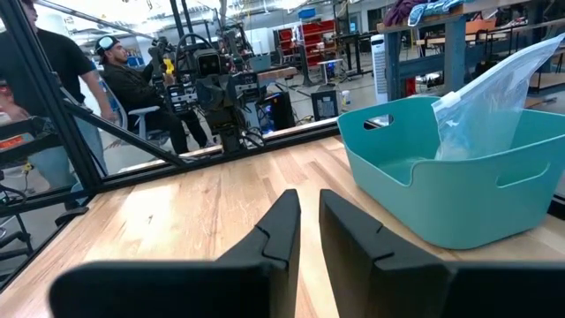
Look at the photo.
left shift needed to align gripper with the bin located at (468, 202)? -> No
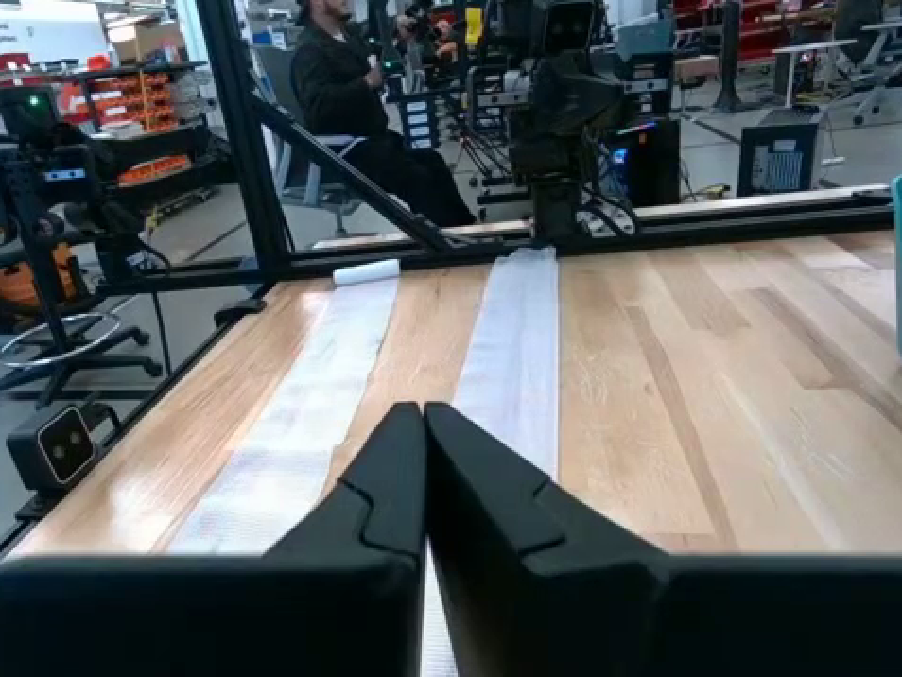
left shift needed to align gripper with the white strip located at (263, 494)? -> Yes
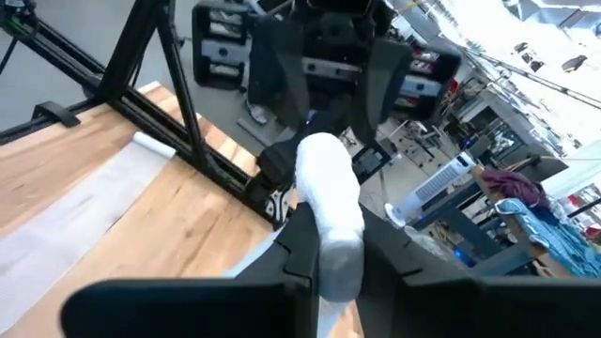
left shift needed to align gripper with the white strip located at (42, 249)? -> Yes
